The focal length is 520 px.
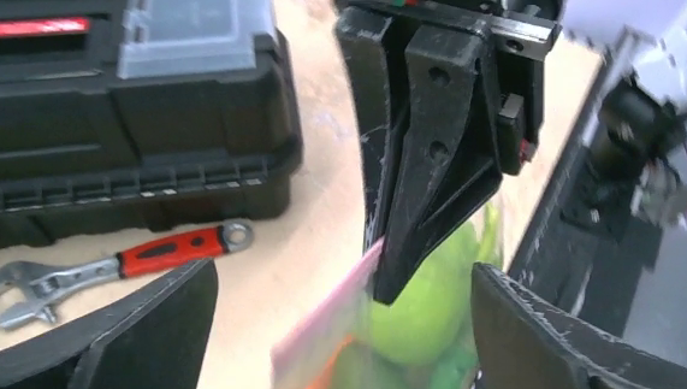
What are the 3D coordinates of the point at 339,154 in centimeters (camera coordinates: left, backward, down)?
(0.4, -63.4, -4.9)

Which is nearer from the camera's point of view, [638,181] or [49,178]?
[49,178]

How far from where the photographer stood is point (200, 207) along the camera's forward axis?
53.5cm

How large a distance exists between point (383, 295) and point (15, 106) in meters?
0.33

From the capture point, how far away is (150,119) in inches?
16.78

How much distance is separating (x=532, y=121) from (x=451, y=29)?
66 millimetres

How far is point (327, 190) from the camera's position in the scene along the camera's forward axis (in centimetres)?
60.4

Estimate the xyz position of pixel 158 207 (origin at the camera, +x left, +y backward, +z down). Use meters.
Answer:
(0.181, -0.518, 0.013)

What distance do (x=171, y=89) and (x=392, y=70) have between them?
0.27 meters

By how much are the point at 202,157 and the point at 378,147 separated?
29.1cm

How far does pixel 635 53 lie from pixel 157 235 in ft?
2.36

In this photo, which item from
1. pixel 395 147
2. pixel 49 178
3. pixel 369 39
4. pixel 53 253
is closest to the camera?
pixel 369 39

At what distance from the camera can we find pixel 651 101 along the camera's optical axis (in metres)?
0.50

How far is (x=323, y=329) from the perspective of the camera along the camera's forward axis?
0.20 metres

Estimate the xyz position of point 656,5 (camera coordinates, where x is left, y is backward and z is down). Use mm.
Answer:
(-462, -734, -279)

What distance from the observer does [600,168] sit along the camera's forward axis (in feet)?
1.96

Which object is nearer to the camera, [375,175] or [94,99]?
[375,175]

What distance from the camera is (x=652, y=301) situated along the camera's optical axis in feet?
1.74

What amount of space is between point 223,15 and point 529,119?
0.33m

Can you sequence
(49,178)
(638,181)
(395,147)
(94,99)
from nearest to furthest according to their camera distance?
1. (395,147)
2. (94,99)
3. (49,178)
4. (638,181)

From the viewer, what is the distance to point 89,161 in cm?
44.5

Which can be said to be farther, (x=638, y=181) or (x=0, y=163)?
(x=638, y=181)

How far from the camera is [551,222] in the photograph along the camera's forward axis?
0.58m
